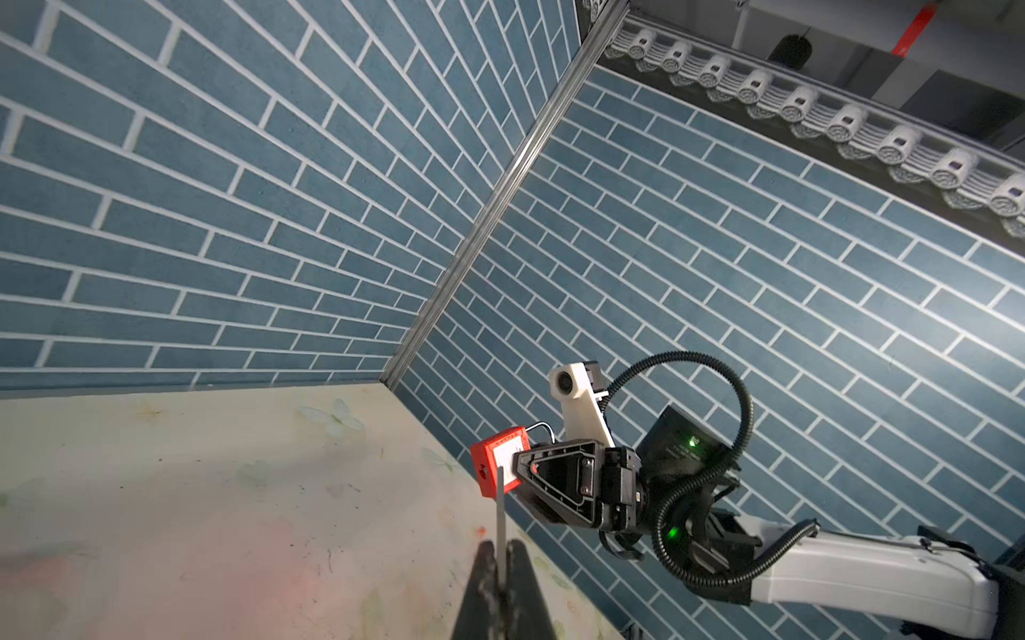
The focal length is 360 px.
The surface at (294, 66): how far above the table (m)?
0.411 meters.
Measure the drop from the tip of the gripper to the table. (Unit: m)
0.321 meters.
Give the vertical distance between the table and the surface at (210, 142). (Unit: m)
0.298 meters.
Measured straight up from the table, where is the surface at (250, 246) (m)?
0.205 meters.
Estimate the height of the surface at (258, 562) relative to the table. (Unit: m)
0.000 meters.
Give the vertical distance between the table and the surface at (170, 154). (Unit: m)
0.270 meters.
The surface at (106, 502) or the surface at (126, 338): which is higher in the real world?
The surface at (126, 338).
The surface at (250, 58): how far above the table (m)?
0.389 meters.
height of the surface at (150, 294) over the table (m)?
0.115 meters.
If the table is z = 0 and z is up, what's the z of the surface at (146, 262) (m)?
0.153 meters.
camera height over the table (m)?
0.379 meters.
